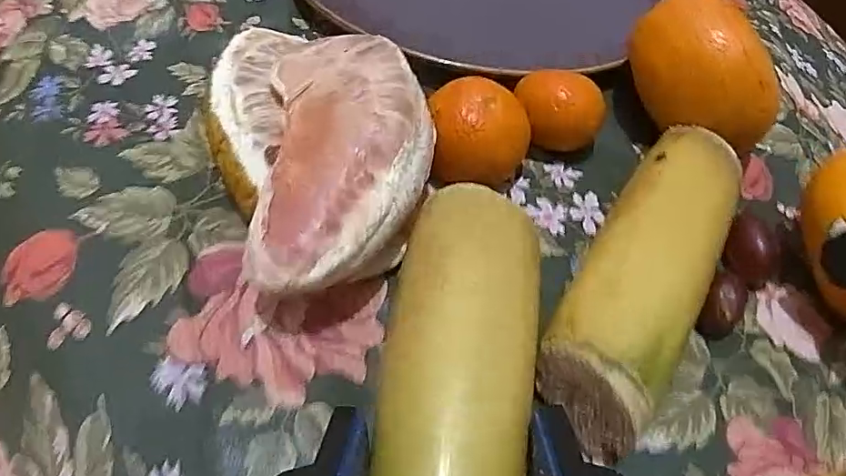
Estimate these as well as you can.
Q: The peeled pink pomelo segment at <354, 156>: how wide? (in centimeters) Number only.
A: 4.1
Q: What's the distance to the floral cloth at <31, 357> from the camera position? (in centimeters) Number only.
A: 12.1
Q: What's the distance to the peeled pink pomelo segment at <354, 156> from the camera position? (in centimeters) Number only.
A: 14.1
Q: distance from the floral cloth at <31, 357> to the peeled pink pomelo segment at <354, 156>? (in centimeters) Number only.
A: 10.7
